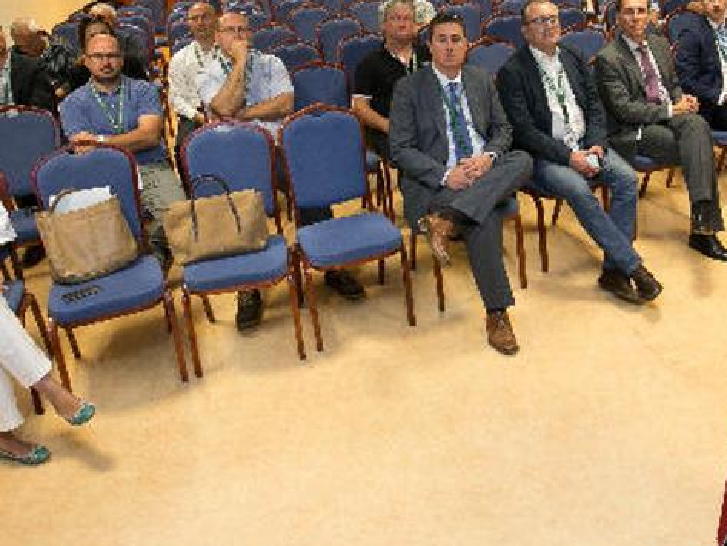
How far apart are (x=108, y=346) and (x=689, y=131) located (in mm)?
3217

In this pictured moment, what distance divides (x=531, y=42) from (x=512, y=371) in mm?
1770

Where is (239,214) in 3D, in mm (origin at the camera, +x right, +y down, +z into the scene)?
(-552, -266, 3622)

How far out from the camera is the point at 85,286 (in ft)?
11.4

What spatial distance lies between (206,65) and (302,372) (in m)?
2.23

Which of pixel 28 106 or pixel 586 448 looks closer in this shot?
pixel 586 448

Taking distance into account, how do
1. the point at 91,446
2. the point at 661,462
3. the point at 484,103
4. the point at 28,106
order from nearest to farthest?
1. the point at 661,462
2. the point at 91,446
3. the point at 484,103
4. the point at 28,106

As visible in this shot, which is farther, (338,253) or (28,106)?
(28,106)

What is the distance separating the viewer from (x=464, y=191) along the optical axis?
3702mm

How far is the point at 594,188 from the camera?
13.8ft

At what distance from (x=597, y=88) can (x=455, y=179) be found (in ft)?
3.64

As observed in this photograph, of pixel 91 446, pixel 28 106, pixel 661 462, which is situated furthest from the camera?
pixel 28 106

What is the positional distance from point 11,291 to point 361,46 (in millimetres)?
3143

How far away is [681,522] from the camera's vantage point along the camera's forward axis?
2489 millimetres

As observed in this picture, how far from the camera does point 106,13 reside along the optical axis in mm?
6222

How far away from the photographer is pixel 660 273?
406 centimetres

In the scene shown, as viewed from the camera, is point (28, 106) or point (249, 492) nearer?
point (249, 492)

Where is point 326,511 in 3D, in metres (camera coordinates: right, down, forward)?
(-0.12, 0.81, 2.77)

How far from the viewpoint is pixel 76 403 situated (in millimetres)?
3304

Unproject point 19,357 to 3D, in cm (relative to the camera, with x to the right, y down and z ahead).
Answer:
(-132, 32, 322)

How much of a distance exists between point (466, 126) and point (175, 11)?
6.39m

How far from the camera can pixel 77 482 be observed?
123 inches

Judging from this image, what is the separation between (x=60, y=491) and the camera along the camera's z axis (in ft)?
10.1
